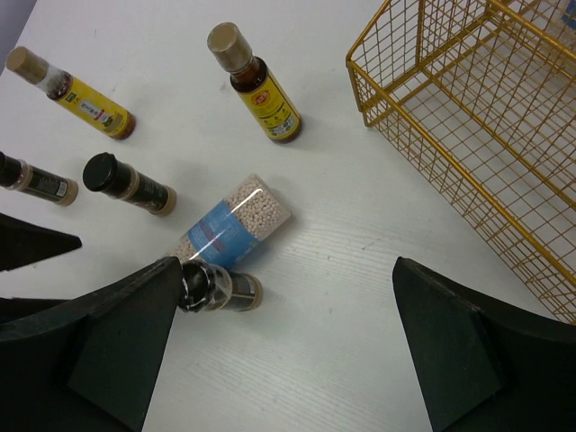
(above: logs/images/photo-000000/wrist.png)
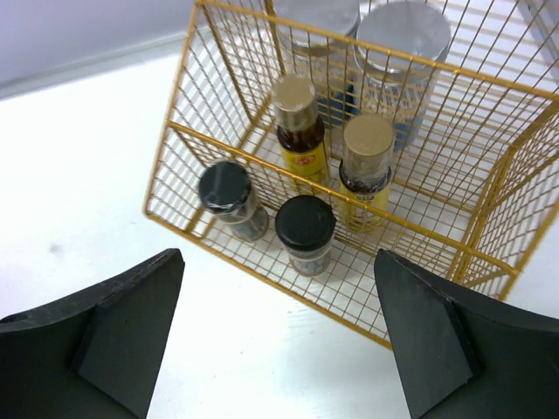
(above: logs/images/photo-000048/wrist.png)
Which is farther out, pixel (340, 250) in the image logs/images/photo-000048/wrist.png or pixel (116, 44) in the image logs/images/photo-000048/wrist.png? pixel (116, 44) in the image logs/images/photo-000048/wrist.png
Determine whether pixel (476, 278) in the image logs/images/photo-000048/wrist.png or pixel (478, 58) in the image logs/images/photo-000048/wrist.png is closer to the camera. pixel (476, 278) in the image logs/images/photo-000048/wrist.png
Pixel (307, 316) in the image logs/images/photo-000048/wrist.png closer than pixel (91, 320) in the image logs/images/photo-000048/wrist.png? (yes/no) No
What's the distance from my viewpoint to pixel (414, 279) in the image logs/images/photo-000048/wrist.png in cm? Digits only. 10
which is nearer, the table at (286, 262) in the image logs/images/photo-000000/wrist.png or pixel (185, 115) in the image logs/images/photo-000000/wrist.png table at (286, 262) in the image logs/images/photo-000000/wrist.png
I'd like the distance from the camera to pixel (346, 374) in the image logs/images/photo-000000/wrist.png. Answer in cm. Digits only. 32
